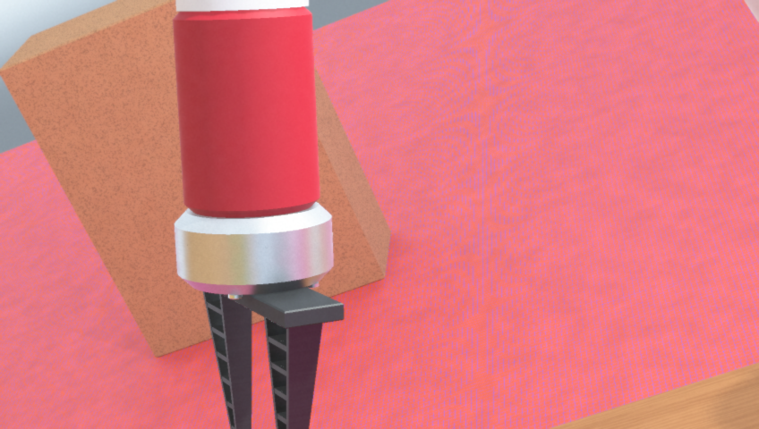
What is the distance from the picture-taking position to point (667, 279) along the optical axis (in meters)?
2.680

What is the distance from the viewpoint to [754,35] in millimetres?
3571

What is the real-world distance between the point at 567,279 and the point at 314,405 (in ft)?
1.804

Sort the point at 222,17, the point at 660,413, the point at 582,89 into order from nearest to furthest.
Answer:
the point at 222,17, the point at 660,413, the point at 582,89

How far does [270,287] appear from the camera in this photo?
1.669 ft

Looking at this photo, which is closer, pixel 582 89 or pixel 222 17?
pixel 222 17

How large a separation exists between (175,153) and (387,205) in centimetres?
66.4

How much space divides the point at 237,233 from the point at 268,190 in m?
0.018

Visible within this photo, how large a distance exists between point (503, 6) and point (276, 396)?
4.240 metres

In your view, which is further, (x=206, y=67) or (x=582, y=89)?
(x=582, y=89)

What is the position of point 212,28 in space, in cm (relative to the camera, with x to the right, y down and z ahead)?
(-5.7, -6.4, 49.6)

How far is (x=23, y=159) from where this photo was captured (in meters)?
5.464

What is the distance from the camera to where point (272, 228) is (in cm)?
50.5

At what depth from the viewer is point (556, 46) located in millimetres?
4106

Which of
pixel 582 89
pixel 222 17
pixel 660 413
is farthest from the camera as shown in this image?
pixel 582 89

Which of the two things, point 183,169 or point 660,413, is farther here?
point 660,413

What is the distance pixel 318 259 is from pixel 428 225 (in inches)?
111.72

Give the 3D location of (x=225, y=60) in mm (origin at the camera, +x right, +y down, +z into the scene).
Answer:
(-53, -53, 497)

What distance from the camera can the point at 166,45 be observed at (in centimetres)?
299.3

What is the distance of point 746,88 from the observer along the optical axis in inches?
130.18

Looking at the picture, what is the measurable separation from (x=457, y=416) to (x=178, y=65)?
209.1 centimetres

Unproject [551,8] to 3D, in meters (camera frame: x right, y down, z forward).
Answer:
(0.526, -0.630, 4.444)

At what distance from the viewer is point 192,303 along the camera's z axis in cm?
324.3
